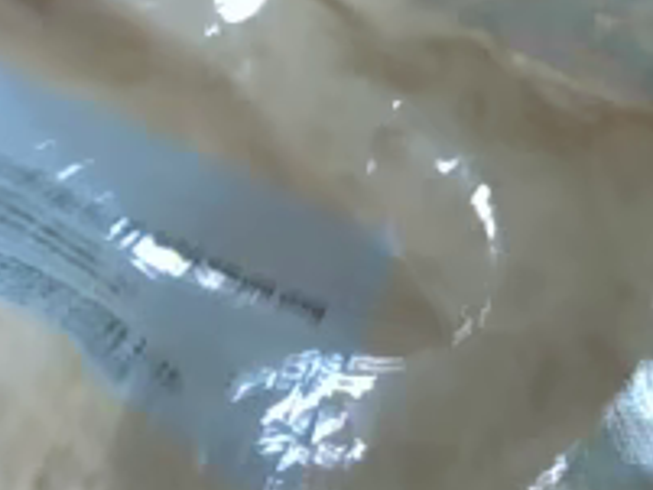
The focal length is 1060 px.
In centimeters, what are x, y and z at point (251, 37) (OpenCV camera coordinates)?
(-0.8, -2.4, 12.5)

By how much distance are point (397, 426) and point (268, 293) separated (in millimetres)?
23

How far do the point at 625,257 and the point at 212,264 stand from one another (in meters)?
0.050

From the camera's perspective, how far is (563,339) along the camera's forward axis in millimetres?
120

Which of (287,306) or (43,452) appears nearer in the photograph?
(287,306)

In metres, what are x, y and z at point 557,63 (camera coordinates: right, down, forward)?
(0.025, -0.019, 0.111)

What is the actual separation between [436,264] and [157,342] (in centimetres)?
3.9

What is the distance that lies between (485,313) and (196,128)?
0.133 feet

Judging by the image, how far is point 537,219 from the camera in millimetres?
117

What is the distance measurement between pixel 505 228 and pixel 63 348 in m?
0.063

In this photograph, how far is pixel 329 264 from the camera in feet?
0.414

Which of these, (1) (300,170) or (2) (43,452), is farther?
(2) (43,452)

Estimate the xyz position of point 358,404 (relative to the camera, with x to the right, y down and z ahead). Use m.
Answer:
(0.004, 0.020, 0.130)

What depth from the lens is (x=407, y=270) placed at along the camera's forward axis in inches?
4.86

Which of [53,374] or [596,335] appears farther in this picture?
[53,374]

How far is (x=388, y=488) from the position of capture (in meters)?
0.133

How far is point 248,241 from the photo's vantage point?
12.9 centimetres

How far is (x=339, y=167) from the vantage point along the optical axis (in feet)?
0.406

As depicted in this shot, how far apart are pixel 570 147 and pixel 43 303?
72mm

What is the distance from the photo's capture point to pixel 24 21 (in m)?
0.134

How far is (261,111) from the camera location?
4.97 inches
